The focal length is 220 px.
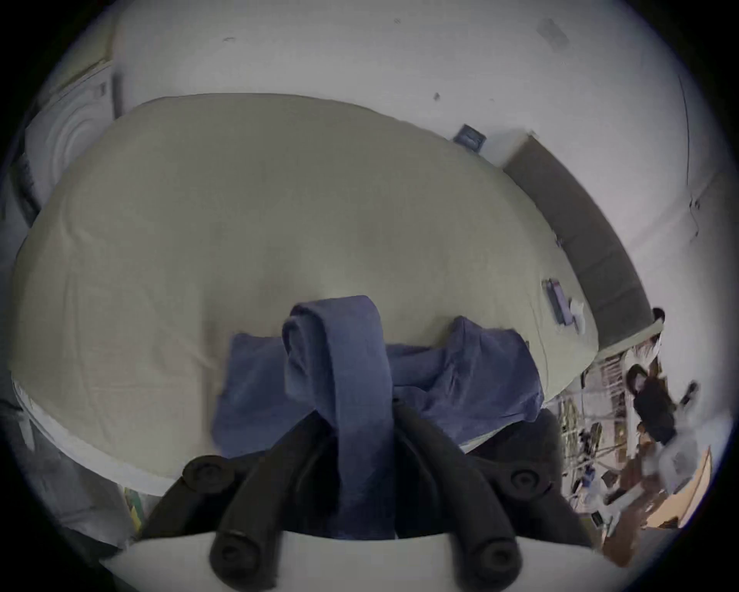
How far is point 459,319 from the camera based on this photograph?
31.5 cm

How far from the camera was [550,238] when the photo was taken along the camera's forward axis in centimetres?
69.8

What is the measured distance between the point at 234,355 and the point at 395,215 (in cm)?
34.5

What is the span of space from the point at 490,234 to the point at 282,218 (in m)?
0.502

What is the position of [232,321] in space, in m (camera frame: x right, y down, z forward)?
(-0.151, 0.027, 0.209)

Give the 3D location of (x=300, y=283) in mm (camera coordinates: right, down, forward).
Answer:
(-85, -16, 260)

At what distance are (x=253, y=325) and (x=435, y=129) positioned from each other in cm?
121.6

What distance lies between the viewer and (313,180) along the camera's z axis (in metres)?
0.354

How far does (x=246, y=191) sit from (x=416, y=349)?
0.352 m

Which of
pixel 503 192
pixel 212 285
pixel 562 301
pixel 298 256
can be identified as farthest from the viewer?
pixel 503 192

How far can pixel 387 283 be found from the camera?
30.9cm

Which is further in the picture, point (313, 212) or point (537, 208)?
point (537, 208)

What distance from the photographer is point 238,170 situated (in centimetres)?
30.3

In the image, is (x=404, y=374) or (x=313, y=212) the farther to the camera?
(x=313, y=212)

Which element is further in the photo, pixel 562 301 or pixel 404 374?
pixel 562 301

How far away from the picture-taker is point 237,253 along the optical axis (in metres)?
0.244

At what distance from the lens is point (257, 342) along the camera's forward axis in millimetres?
208

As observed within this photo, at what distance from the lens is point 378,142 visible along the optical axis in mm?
539

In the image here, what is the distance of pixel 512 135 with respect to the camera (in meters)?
0.870

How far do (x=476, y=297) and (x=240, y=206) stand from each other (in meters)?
0.428

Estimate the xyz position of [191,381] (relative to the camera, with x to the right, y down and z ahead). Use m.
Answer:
(-0.186, 0.088, 0.166)

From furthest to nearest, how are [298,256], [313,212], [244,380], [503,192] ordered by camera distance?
1. [503,192]
2. [313,212]
3. [298,256]
4. [244,380]

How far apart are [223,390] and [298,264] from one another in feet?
0.577
